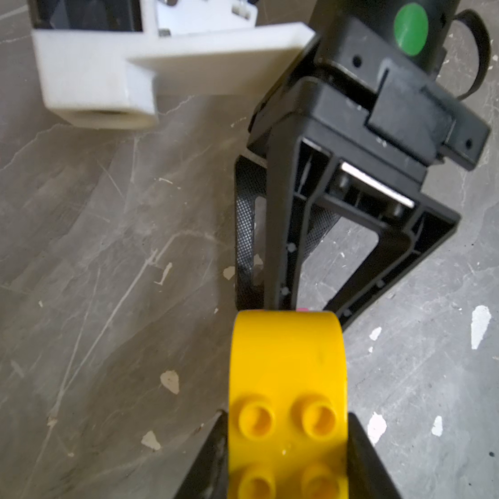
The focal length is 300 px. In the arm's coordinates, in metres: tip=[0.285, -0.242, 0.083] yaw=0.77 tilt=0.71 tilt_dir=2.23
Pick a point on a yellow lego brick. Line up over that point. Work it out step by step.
Yellow lego brick: pixel (288, 498)
Spot straight below the gripper: (281, 430)
Gap right in the picture ~ 0.000 m
Gap up in the picture ~ -0.010 m
Picture right, in the arm's axes = (cos(yaw), sin(yaw)) = (cos(0.77), sin(0.77)) = (0.718, 0.696)
Picture up, in the arm's axes = (-sin(yaw), cos(yaw)) = (-0.696, 0.718)
Move = gap right * picture right + gap up * picture up = 0.000 * (0.718, 0.696) + (-0.010) * (-0.696, 0.718) = (0.007, -0.007) m
New position = tip + move = (0.285, -0.242) + (0.007, -0.007) = (0.292, -0.249) m
Length of the move = sqrt(0.007**2 + (-0.007)**2) = 0.010 m
Lined up to begin with (within 0.02 m)? 0.010 < 0.02, so yes
